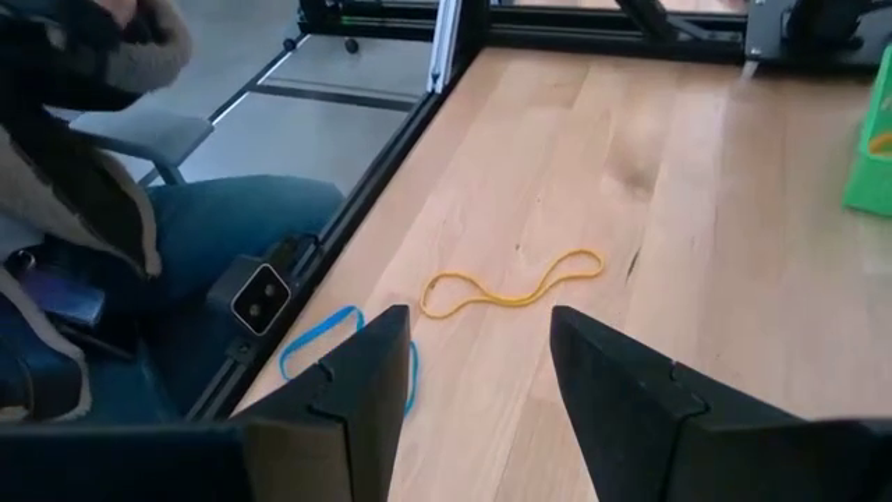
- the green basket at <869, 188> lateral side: Right
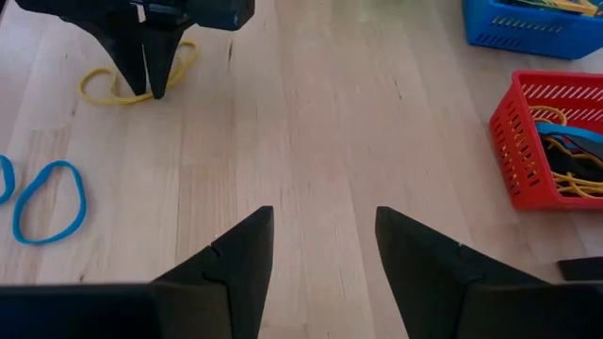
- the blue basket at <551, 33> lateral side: Right
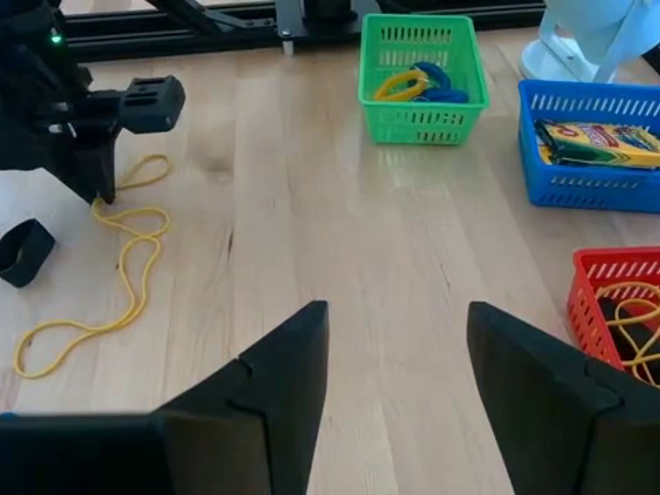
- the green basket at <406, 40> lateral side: Right
